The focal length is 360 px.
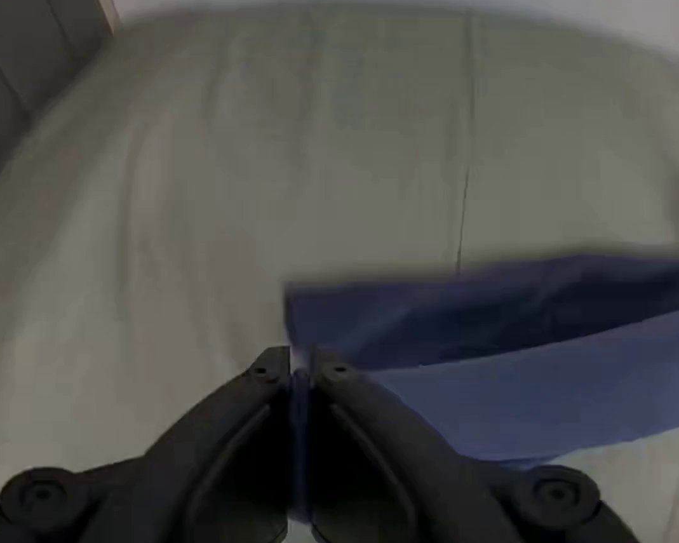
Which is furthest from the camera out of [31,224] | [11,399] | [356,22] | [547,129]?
[356,22]

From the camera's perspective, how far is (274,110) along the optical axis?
33.1 centimetres

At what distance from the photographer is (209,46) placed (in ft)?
1.276

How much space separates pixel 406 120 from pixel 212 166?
7.54 inches

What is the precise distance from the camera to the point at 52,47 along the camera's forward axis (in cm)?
40.1

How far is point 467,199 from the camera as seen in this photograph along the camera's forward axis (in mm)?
289

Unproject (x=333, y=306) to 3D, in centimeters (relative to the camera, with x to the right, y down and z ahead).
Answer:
(-0.4, 2.4, 24.9)

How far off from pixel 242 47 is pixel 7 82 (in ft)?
1.271

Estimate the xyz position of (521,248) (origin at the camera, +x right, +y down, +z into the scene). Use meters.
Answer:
(0.147, -0.013, 0.271)

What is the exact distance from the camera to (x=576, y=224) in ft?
0.921

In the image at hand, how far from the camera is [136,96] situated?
34.6 cm

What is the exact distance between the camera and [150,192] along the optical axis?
0.287 meters

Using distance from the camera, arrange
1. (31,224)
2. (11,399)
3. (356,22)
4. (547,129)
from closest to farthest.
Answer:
(11,399) → (31,224) → (547,129) → (356,22)

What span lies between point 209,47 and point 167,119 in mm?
147

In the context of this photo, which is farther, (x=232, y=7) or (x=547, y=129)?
(x=232, y=7)

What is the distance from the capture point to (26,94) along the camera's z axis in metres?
0.371

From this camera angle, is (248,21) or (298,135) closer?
(298,135)

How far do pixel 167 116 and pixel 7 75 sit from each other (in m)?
0.339

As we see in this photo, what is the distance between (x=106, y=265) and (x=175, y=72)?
10.56 inches

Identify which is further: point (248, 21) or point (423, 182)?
point (248, 21)

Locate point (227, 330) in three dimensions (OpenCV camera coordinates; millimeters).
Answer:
(-75, 42, 240)

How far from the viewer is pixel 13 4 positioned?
0.283m

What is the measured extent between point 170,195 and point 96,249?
8.2 centimetres
